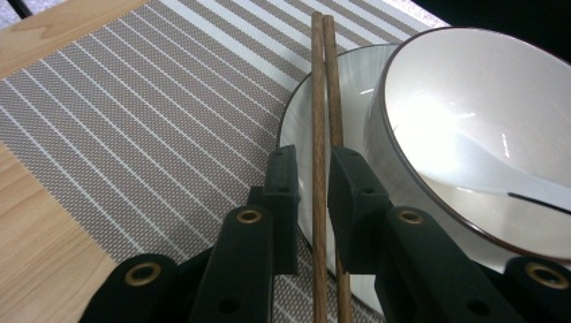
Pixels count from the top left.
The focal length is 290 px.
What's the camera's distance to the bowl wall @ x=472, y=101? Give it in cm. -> approximately 15.5 cm
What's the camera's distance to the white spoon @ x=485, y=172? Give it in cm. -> approximately 14.1 cm
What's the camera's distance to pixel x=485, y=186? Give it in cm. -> approximately 13.4 cm
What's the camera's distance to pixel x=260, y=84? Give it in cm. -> approximately 21.1 cm
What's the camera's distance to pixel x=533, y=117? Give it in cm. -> approximately 14.4 cm
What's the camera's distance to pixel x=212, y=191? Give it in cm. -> approximately 17.1 cm
